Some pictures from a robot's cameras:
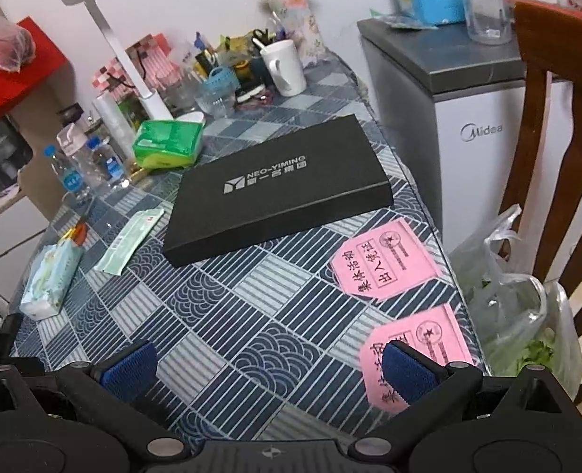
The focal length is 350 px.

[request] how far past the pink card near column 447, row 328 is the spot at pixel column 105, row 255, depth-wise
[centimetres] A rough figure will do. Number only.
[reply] 27
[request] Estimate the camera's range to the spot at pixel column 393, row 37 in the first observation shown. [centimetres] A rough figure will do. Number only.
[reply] 72
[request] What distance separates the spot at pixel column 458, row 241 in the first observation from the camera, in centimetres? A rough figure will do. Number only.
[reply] 83
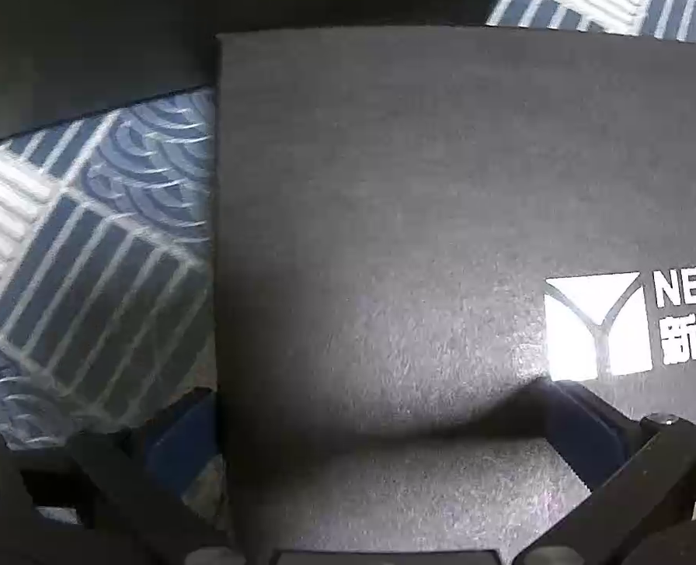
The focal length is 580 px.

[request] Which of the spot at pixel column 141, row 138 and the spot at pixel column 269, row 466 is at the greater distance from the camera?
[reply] spot at pixel column 141, row 138
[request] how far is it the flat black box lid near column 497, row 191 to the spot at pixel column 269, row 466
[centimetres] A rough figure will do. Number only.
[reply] 9
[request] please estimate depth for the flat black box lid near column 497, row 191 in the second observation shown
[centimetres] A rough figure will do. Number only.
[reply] 15
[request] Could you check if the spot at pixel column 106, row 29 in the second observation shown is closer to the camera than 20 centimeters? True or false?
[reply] true
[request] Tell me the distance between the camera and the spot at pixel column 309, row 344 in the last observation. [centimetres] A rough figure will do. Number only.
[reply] 15
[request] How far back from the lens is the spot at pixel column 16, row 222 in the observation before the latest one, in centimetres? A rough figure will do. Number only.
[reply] 90
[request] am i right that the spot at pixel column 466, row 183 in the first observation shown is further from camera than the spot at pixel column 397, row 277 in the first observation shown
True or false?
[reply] true
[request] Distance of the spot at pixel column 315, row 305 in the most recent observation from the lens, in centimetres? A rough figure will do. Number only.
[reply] 15
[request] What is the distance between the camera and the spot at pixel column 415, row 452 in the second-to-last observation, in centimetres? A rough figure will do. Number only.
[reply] 5
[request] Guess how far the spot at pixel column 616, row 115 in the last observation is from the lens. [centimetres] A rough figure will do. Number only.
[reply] 16
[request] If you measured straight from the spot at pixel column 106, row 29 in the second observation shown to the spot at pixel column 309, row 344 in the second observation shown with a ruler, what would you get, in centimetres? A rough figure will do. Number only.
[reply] 11
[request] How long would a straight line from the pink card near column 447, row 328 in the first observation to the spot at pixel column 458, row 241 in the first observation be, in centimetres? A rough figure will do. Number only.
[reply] 59
